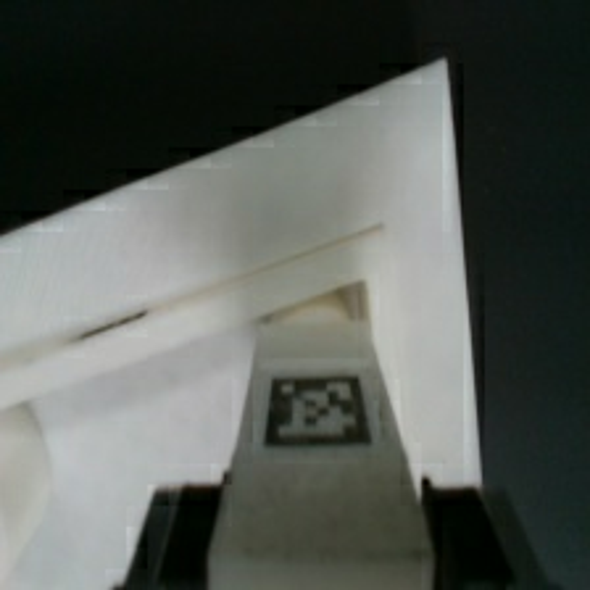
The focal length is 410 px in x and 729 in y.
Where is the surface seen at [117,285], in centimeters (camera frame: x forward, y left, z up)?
(11.6, 5.1, 0.1)

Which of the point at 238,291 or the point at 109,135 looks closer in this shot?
the point at 238,291

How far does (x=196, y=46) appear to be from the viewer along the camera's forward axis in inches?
5.29

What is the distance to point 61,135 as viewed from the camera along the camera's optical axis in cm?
13.9

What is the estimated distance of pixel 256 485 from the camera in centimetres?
6.3

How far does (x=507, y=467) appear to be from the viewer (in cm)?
15.1

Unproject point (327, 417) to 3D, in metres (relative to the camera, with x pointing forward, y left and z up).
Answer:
(0.076, -0.005, -0.013)

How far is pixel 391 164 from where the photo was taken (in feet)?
0.36

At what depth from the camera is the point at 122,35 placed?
0.13 m

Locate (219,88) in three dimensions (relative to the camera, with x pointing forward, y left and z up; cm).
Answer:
(13.6, 2.6, 3.7)

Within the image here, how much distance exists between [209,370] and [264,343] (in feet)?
0.17

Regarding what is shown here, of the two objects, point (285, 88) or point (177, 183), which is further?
point (285, 88)

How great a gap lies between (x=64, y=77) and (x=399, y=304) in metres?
0.11

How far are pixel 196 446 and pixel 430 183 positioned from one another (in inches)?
3.72

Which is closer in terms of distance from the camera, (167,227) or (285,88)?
(167,227)

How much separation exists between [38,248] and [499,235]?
0.14 metres

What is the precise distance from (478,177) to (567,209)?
0.03 meters

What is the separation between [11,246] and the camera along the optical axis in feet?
0.38

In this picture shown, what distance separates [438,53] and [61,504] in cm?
15.9

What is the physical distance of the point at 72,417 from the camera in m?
0.15

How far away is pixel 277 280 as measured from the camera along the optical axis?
115mm
